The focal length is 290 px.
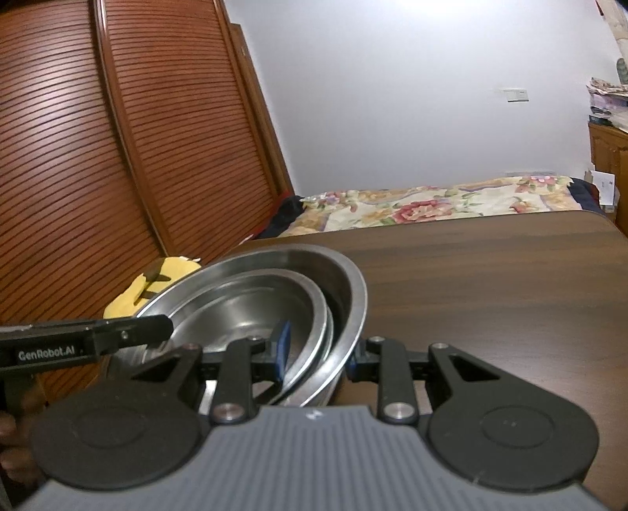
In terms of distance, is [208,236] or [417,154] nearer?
[208,236]

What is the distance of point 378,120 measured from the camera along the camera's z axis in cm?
197.7

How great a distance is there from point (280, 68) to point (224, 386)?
8.411 feet

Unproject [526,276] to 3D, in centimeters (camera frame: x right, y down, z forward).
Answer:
(22.2, 2.0, 24.8)

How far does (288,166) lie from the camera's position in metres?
2.51

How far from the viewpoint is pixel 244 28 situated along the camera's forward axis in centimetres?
192.5

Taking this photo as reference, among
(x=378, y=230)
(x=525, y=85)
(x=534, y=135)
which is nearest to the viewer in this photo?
(x=378, y=230)

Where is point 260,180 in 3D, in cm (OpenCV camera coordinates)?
(-28.1, -38.8, 140.2)

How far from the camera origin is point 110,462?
0.03 m

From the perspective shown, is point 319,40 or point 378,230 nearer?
point 378,230

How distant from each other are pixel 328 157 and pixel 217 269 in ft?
7.42

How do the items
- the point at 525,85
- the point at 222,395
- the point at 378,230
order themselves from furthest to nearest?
1. the point at 525,85
2. the point at 378,230
3. the point at 222,395

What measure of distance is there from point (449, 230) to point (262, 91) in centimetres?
239.9

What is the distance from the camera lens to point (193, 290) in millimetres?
209

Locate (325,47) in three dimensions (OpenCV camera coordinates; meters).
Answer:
(0.071, -1.615, 1.810)

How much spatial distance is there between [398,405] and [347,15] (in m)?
2.41

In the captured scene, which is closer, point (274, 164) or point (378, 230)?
point (378, 230)

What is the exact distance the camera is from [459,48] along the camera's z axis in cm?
143.5

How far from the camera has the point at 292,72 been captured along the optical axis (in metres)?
2.02

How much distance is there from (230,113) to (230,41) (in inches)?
16.91

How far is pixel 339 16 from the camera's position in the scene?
1623 millimetres

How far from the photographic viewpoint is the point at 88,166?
0.67 metres

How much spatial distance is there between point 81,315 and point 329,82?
2173mm
